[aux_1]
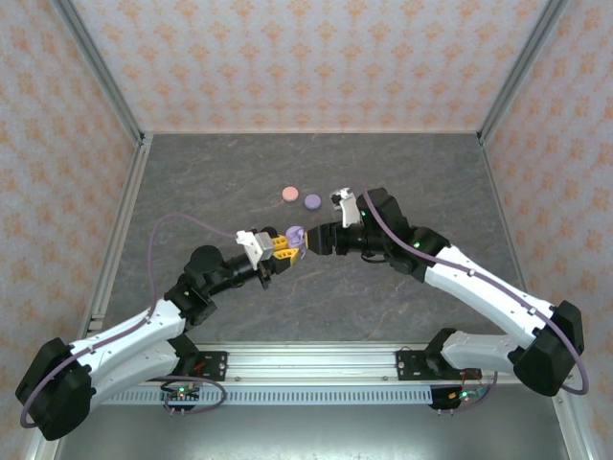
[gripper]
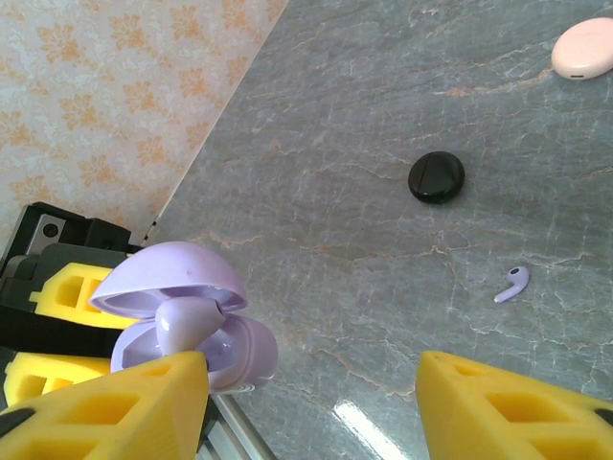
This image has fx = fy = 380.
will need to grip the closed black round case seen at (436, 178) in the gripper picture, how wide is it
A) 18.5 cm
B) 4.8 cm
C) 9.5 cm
B)
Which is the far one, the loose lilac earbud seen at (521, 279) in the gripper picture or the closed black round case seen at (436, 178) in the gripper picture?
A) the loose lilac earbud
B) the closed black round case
B)
